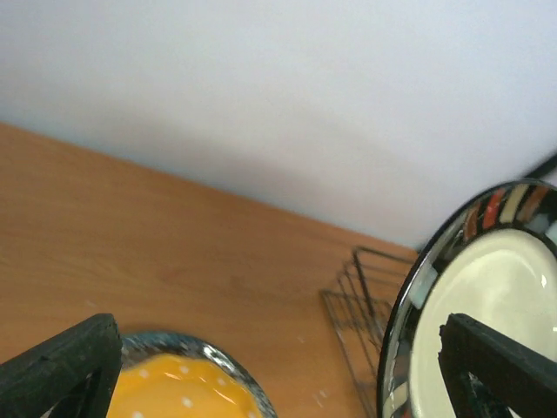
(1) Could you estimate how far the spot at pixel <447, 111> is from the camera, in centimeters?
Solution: approximately 63.5 centimeters
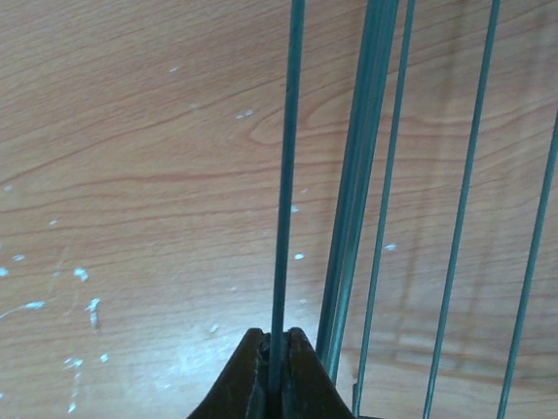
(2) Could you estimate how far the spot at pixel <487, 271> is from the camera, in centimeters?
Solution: approximately 17.6 centimeters
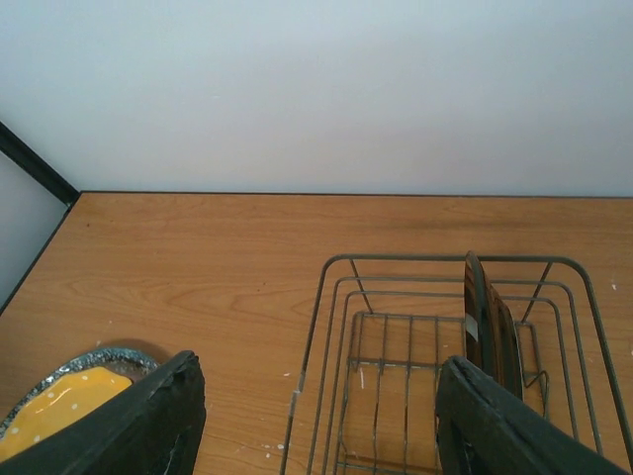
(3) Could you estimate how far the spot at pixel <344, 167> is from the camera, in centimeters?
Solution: approximately 57.8 centimeters
